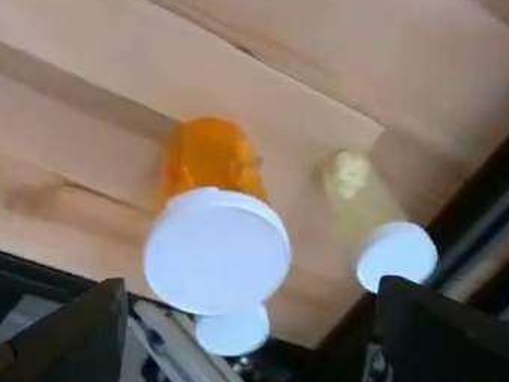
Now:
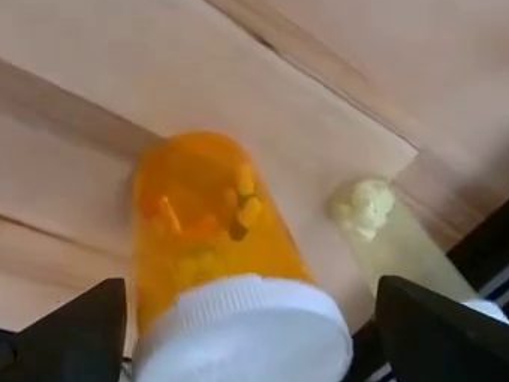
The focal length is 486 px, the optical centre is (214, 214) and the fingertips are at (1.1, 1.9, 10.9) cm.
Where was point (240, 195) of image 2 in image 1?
[238, 164]
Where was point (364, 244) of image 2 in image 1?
[343, 201]
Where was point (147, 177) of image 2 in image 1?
[171, 152]
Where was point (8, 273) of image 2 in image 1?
[85, 230]
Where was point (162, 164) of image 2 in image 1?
[181, 142]
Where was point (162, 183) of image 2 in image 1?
[182, 156]
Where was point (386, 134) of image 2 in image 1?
[356, 114]
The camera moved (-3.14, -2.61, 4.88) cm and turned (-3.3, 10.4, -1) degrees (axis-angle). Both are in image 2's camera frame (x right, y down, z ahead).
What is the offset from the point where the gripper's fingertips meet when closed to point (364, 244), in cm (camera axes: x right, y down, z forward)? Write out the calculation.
Match in image 1: (343, 201)
Lens distortion: small
With the camera's turn undone = (343, 201) rotated by (3.3, -10.4, 1) degrees = (253, 175)
Shift in x = 253 - 364 = -111 px
Pixels from centre = 253 - 214 = 39 px
Depth = (focal length * move right - pixels from centre * move ahead) / shift = (486 * (-3.14) - 39 * 4.88) / (-111) = (-1526.04 - 190.32) / (-111) = -1716.36 / (-111) = 15.5 cm
Right of the camera = (x - centre x) * depth / focal length = (364 - 214) * 15.5 / 486 = 4.8 cm
Down from the camera = (y - centre y) * depth / focal length = (244 - 214) * 15.5 / 486 = 1.0 cm
Offset = (right, down, depth) - fingertips = (4.8, 1.0, 15.5) - (1.1, 1.9, 10.9) = (3.7, -0.9, 4.6) cm
Is that point where the fingertips would close? no
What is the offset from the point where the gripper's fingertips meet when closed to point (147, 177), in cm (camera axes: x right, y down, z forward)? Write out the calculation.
Match in image 1: (171, 152)
Lens distortion: small
With the camera's turn undone = (171, 152) rotated by (3.3, -10.4, 1) degrees = (80, 119)
Shift in x = 80 - 147 = -67 px
Pixels from centre = 80 - 214 = -134 px
Depth = (focal length * move right - pixels from centre * move ahead) / shift = (486 * (-3.14) - (-134) * 4.88) / (-67) = (-1526.04 - (-653.92)) / (-67) = -872.12 / (-67) = 13.0 cm
Right of the camera = (x - centre x) * depth / focal length = (147 - 214) * 13.0 / 486 = -1.8 cm
Down from the camera = (y - centre y) * depth / focal length = (177 - 214) * 13.0 / 486 = -1.0 cm
Offset = (right, down, depth) - fingertips = (-1.8, -1.0, 13.0) - (1.1, 1.9, 10.9) = (-2.9, -2.9, 2.1) cm
Is that point where the fingertips would close? no
